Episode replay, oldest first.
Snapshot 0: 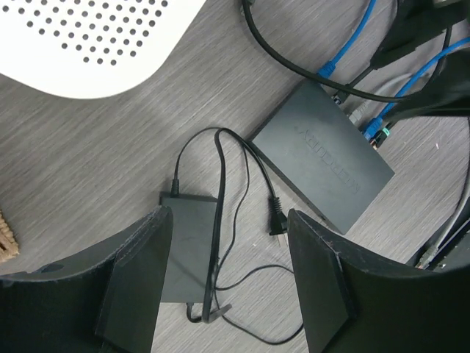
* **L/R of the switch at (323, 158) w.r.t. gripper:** right
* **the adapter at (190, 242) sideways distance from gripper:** 1.6 in left
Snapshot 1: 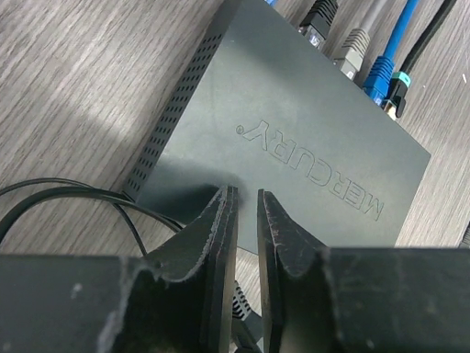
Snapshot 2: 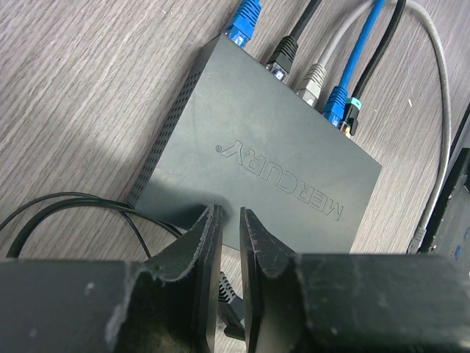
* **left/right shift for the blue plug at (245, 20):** 0.4 in right
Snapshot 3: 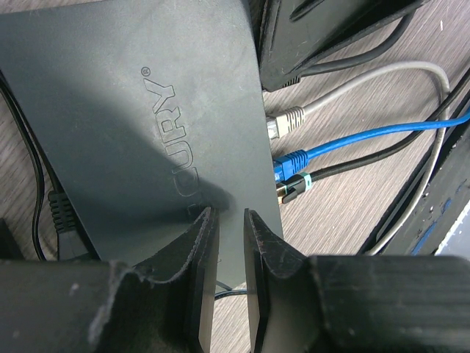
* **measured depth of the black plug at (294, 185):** 6.8 in
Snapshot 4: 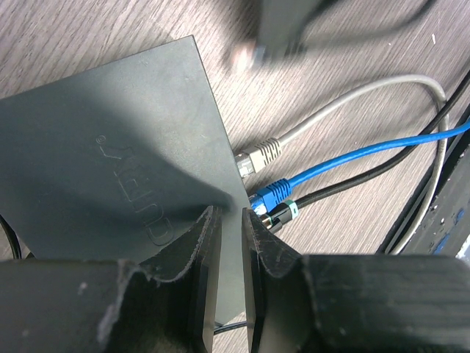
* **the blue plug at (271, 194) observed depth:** 7.1 in
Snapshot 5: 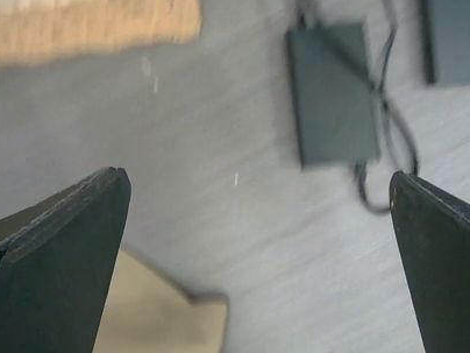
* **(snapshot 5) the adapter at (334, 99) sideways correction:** 2.0 in right
